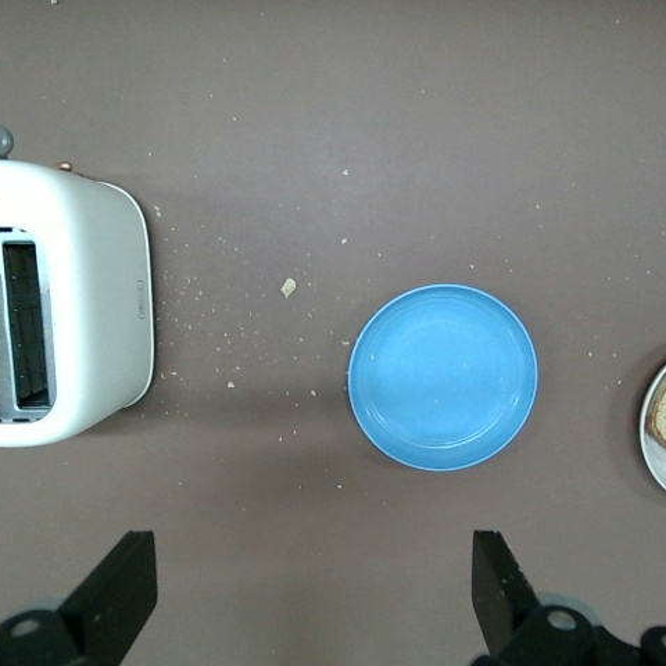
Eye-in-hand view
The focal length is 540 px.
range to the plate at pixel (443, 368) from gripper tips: 42.9 centimetres.
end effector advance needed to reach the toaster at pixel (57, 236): 24.6 centimetres.
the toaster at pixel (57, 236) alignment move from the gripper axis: 20.9 centimetres left, 11.8 centimetres up.
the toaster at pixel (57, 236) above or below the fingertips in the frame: Above.
